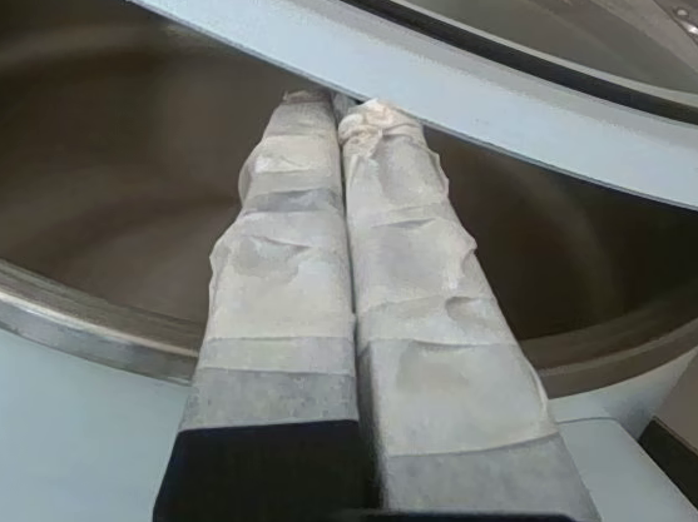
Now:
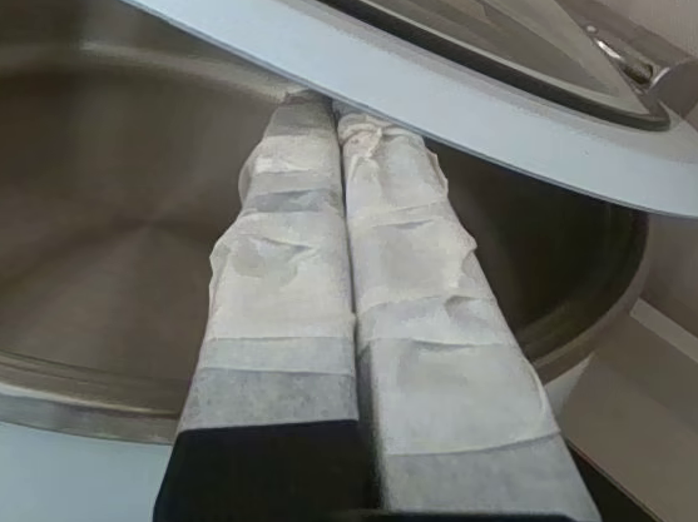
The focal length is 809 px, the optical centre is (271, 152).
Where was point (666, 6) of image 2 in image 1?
out of view
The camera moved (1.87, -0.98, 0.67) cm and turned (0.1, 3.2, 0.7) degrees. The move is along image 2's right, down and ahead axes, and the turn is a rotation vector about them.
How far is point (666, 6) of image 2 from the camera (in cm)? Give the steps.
Match in image 1: out of view, so can't triangulate
Estimated depth: about 35.8 cm
